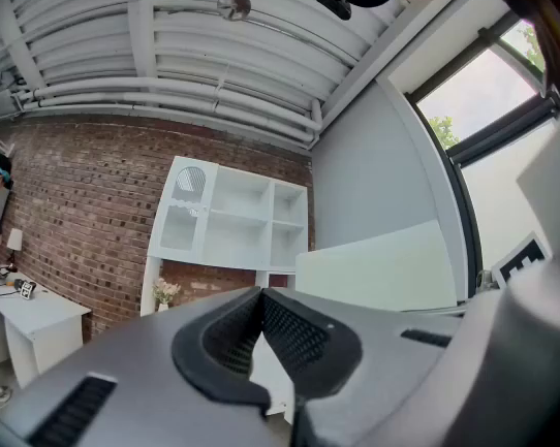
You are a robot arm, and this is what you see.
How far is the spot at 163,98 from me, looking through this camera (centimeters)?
roughly 89.1 cm
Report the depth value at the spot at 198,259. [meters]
roughly 0.788 m
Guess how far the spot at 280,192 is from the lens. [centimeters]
roughly 129.1 cm
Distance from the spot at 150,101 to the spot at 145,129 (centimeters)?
roughly 29.0 cm
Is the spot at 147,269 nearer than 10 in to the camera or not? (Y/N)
N
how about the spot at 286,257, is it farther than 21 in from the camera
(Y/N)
Y
